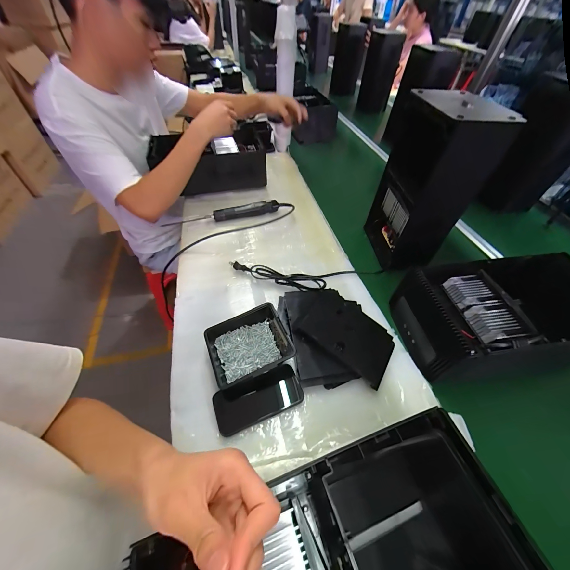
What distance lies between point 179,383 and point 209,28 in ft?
7.210

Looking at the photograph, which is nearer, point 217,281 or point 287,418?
point 287,418

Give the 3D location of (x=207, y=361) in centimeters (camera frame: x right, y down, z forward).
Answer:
(-15.5, 15.3, 49.4)

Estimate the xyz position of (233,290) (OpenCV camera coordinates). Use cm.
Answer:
(-12.5, 1.3, 59.6)

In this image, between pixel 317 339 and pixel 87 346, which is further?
pixel 87 346

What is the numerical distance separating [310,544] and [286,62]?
4.133 feet

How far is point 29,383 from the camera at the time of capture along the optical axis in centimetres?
26.2

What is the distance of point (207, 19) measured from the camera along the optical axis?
1611mm

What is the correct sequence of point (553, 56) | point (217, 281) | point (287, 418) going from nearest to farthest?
point (287, 418) < point (217, 281) < point (553, 56)

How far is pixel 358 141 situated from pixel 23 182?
235.0 centimetres

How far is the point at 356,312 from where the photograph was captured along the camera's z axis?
527mm

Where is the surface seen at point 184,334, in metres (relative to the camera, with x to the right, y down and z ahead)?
(-0.209, 0.103, 0.516)

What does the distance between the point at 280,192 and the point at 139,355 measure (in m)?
1.116

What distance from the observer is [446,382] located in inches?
18.96

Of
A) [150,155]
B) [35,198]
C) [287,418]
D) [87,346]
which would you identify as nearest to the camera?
[287,418]

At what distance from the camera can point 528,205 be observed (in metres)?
0.911

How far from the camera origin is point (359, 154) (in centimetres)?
134.5

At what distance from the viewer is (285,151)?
43.78 inches

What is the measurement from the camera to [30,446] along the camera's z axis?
24.7 cm

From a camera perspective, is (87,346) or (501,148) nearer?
(501,148)

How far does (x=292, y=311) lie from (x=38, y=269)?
216.0 cm

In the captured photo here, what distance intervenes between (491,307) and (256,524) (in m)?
0.520

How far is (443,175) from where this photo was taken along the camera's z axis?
498 millimetres
